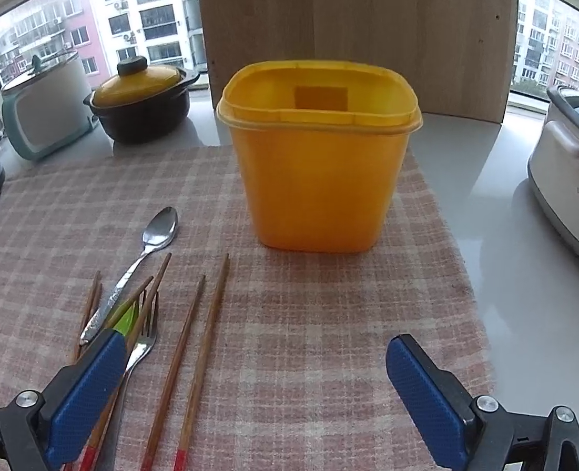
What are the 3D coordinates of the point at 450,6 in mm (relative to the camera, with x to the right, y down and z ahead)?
(277, -372, 383)

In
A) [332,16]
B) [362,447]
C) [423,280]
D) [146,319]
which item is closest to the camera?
[362,447]

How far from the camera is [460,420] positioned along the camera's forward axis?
0.06 metres

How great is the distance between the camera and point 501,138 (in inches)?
18.49

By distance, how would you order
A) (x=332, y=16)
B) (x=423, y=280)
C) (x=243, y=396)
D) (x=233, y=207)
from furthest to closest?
(x=332, y=16)
(x=233, y=207)
(x=423, y=280)
(x=243, y=396)

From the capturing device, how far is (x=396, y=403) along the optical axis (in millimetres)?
200

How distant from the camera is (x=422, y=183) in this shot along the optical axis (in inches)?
14.36

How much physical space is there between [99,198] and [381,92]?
1.145 feet

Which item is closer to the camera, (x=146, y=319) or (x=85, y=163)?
(x=146, y=319)

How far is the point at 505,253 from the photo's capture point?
0.29 metres

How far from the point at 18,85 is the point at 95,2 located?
26.0 centimetres

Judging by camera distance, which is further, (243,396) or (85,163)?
(85,163)

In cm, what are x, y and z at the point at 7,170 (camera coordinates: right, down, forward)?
(-53.5, -12.9, 43.6)

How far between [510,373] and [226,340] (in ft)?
0.79

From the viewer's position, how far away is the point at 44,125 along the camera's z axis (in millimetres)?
412

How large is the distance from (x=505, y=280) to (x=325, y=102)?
24.9 centimetres

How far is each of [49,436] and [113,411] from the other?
0.18 meters

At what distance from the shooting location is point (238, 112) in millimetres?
195

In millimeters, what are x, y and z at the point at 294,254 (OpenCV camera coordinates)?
(4, 18, 296)

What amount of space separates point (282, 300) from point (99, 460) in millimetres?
197

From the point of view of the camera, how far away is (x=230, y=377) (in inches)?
8.58

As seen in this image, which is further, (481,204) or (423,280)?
(481,204)

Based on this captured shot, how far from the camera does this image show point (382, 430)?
18.7cm
